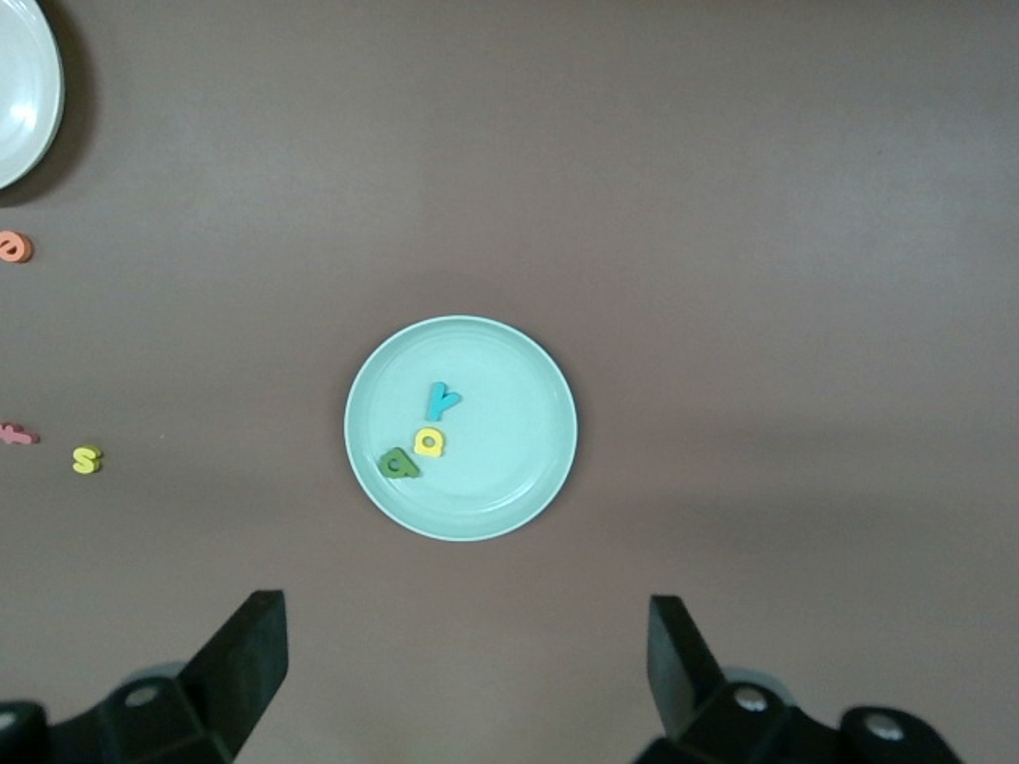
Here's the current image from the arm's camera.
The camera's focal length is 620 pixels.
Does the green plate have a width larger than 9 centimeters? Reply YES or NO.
YES
